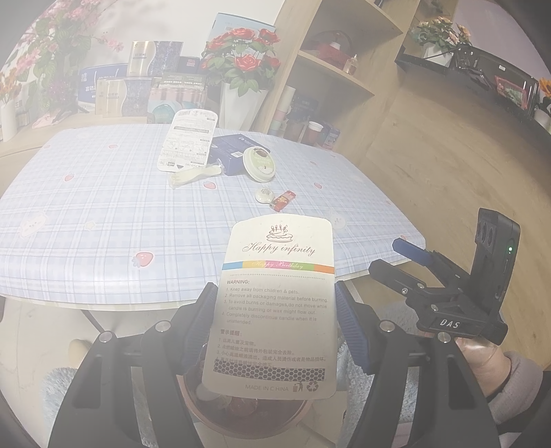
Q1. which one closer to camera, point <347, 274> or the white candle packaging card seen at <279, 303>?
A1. That's the white candle packaging card seen at <279, 303>.

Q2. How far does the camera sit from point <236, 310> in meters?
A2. The camera is 0.100 meters from point <236, 310>.

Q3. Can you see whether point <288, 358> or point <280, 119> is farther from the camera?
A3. The farther one is point <280, 119>.

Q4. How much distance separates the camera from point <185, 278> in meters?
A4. Maybe 0.249 meters.

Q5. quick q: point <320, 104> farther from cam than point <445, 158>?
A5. yes

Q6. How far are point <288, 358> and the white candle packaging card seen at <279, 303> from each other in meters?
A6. That's roughly 0.028 meters.

